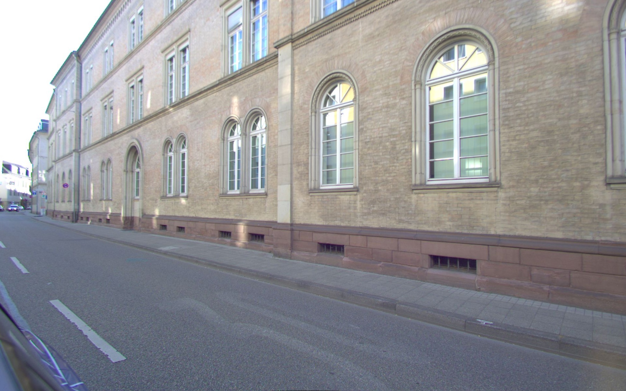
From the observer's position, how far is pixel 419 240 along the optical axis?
20.5 feet

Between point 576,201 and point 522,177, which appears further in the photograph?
point 522,177

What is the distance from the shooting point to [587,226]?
4.65 metres

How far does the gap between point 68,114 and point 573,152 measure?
121ft

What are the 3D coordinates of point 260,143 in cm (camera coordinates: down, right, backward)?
(-163, -158, -1078)

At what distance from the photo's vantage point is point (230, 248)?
35.6ft

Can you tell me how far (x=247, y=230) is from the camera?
10668 mm

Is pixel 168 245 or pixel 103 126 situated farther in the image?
pixel 103 126

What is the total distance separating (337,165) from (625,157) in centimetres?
557

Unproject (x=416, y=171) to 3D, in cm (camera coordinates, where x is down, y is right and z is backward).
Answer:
(-44, 213, -642)

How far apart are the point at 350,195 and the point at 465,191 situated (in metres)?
2.50

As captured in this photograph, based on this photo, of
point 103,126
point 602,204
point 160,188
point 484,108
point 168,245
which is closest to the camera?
point 602,204

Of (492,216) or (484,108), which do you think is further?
(484,108)

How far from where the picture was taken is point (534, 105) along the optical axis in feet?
16.8

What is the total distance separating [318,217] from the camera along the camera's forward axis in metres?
8.23

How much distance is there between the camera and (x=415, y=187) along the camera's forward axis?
20.8 feet

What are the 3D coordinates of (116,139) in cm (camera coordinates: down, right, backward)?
(-343, -1228, -2082)

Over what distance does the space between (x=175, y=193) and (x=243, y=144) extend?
5.53m

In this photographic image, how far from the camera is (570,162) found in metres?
4.79

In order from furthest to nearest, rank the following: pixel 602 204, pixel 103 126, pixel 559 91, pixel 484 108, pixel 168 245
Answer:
1. pixel 103 126
2. pixel 168 245
3. pixel 484 108
4. pixel 559 91
5. pixel 602 204

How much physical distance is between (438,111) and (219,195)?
26.4ft

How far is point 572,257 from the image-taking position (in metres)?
4.67

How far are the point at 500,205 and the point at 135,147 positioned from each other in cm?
1844
